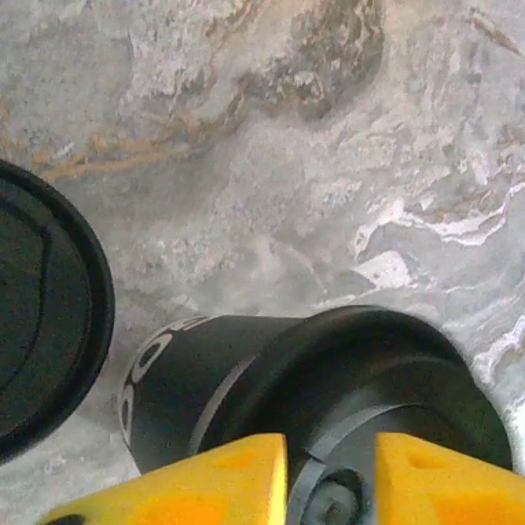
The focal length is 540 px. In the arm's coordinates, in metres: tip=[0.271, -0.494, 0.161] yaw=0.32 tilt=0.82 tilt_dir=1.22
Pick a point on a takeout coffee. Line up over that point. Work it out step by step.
Takeout coffee: at (356, 370)
Spot straight below the gripper: (297, 454)
Gap right in the picture: about 0.015 m
Gap up in the picture: about 0.016 m
Picture right, in the arm's axes = (cos(yaw), sin(yaw)) = (cos(0.32), sin(0.32)) = (0.949, 0.315)
Picture up, in the arm's axes = (-sin(yaw), cos(yaw)) = (-0.315, 0.949)
Move = gap right * picture right + gap up * picture up = 0.015 * (0.949, 0.315) + 0.016 * (-0.315, 0.949) = (0.009, 0.020) m
New position = tip + move = (0.271, -0.494) + (0.009, 0.020) = (0.280, -0.474) m
Distance to move = sqrt(0.009^2 + 0.020^2) = 0.022 m
Already lined up (within 0.02 m)? 0.022 >= 0.02, so no
